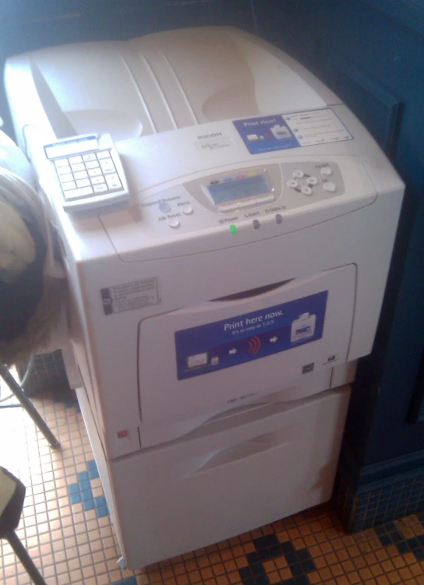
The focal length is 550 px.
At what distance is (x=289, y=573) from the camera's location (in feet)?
3.80

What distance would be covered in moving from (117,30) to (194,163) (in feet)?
1.71

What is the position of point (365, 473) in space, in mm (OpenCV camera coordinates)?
(312, 367, 1124)

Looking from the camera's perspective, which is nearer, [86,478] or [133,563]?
[133,563]

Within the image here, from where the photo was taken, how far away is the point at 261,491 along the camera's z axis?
1098mm

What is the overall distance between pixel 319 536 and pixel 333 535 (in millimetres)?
30

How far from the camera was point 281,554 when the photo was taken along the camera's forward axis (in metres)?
1.19

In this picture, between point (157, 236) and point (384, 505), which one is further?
point (384, 505)

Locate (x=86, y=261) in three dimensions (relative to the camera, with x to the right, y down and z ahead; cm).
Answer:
(-14, -4, 62)

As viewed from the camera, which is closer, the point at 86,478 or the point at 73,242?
the point at 73,242

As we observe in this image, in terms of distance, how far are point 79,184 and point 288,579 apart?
0.93 m

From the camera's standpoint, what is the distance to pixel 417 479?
1188 millimetres

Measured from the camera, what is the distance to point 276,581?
115 cm

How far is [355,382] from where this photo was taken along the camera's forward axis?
3.48 feet

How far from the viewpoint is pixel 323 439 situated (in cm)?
109

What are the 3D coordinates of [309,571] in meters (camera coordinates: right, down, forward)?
(0.21, 0.59, 1.16)

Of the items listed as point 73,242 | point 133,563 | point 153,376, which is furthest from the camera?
point 133,563

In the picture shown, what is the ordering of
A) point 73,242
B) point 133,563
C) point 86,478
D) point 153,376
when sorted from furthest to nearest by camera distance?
point 86,478
point 133,563
point 153,376
point 73,242

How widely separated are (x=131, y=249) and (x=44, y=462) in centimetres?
93

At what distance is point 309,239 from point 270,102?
26cm

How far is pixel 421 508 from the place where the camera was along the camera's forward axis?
1.26m

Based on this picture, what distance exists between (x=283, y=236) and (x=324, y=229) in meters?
0.06

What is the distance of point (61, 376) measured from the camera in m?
1.54
